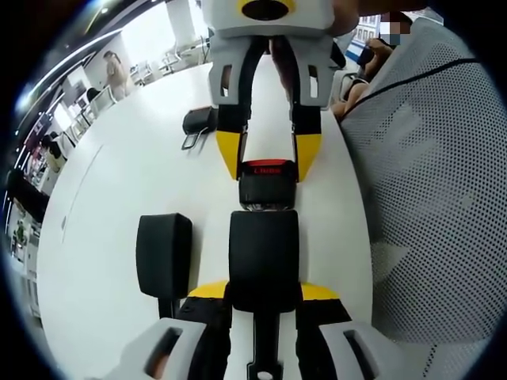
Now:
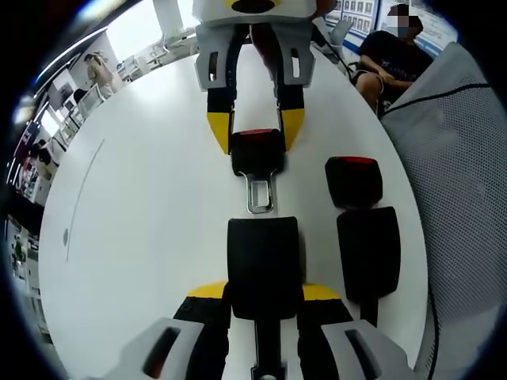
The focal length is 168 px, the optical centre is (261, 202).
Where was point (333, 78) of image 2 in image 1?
hidden
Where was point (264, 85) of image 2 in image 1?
hidden
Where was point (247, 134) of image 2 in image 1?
moved
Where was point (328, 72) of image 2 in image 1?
hidden
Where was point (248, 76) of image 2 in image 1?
hidden
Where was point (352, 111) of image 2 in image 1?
hidden
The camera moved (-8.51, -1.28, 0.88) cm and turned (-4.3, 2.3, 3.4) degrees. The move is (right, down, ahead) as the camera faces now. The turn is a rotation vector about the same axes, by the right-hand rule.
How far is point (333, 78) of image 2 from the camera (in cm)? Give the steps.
In image 1: hidden, so can't triangulate
Estimated depth ≈ 24.9 cm
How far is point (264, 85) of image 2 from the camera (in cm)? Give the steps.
In image 1: hidden, so can't triangulate
Estimated depth ≈ 23.8 cm
